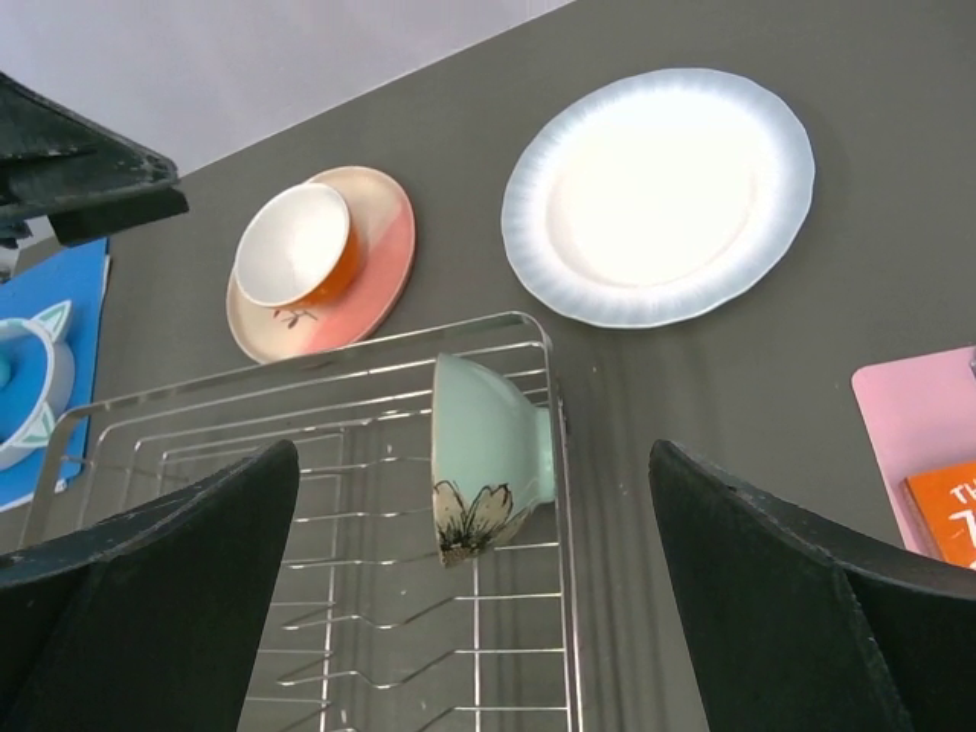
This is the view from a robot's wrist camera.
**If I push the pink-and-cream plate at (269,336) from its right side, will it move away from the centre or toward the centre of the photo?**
Away from the centre.

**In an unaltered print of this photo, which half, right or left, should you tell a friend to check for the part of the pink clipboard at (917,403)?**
Right.

